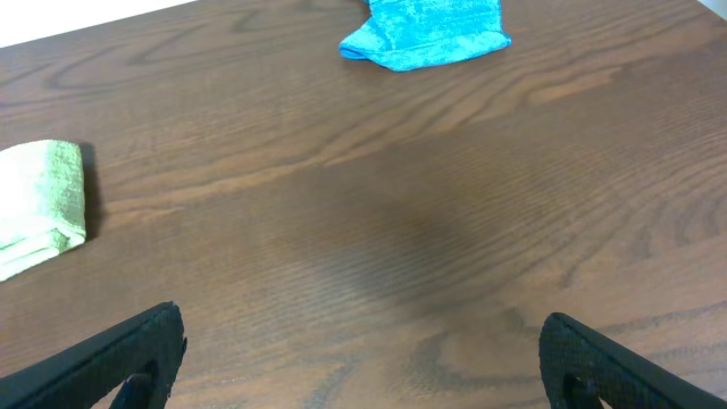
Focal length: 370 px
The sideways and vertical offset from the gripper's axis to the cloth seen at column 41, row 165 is 297 mm left and 38 mm down.
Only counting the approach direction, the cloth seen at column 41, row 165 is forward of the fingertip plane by 248 mm.
